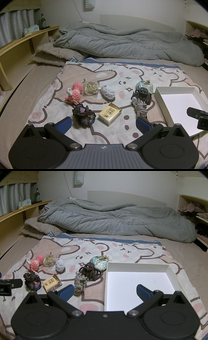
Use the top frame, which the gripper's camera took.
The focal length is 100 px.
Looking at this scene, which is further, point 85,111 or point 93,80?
point 93,80

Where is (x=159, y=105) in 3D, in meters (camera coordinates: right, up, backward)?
(0.251, -0.050, -0.390)

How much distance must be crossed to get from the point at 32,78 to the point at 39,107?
365 millimetres

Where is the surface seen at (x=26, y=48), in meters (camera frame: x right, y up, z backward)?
(-0.881, 0.531, -0.742)

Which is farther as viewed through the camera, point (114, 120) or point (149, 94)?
point (149, 94)

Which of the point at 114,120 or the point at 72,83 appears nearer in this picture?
the point at 114,120

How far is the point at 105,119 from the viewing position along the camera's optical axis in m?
0.33

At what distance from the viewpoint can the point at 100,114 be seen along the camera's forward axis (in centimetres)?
34.3

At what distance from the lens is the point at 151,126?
94 millimetres

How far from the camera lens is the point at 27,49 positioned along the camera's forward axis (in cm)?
76.3

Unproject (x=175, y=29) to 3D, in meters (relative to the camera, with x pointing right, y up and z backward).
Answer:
(1.116, 1.029, -0.947)

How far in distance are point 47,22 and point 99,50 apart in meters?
1.05

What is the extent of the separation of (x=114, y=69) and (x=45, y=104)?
17.62 inches

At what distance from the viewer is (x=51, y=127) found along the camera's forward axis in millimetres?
81

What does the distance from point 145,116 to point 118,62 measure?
475mm

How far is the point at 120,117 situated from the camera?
357 mm

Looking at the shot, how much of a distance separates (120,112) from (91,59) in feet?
1.61

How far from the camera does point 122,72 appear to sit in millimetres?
588

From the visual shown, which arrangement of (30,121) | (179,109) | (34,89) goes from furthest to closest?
(34,89)
(179,109)
(30,121)

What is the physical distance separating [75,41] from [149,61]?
651 mm

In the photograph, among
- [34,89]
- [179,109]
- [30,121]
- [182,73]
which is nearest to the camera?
[30,121]

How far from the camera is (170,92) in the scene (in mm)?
430

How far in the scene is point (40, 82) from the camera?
0.54m
